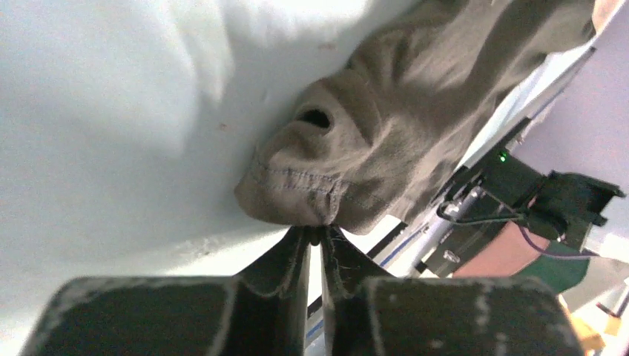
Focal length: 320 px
> Which way should the end effector shift to line up with the brown fabric at (357, 163), left or right?
Right for the brown fabric at (357, 163).
